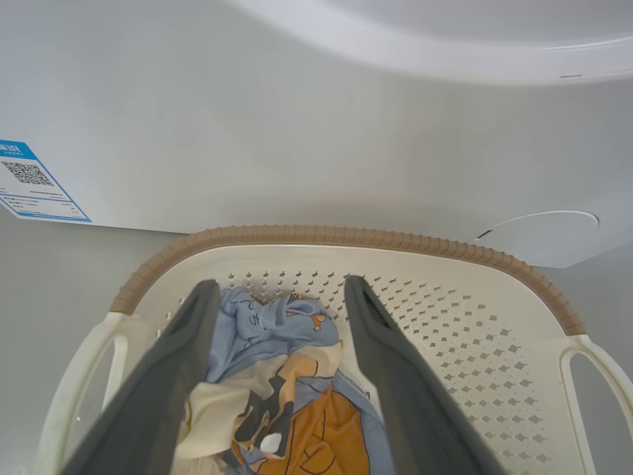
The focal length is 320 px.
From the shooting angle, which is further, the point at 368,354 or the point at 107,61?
the point at 107,61

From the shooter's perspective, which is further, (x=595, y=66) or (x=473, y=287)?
(x=473, y=287)

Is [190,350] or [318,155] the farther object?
[318,155]

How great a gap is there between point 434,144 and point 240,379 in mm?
197

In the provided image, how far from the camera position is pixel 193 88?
0.16 metres

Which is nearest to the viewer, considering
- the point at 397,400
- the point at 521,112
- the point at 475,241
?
the point at 397,400

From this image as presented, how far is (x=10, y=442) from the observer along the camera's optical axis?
0.731ft

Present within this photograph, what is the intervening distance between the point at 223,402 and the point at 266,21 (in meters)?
0.21

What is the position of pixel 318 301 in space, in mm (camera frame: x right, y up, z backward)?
(1, -54, -279)

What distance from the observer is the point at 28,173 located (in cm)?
21.2

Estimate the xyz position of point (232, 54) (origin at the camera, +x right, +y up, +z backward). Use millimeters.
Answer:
(-38, 83, -141)

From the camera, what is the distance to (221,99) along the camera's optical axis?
164mm

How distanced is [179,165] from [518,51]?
0.20 meters

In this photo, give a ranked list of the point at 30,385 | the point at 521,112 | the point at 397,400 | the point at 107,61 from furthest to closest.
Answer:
the point at 30,385 > the point at 521,112 > the point at 107,61 > the point at 397,400

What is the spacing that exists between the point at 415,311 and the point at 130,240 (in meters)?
0.28

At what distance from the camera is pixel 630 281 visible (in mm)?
426

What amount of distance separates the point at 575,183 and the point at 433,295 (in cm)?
13.1

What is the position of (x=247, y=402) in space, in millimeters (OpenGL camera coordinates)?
(-44, -106, -206)

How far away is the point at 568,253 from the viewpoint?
0.37 m

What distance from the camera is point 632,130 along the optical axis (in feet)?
0.64

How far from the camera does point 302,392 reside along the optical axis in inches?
9.67

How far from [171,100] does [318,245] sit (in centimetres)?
11.8

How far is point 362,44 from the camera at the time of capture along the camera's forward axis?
148 millimetres
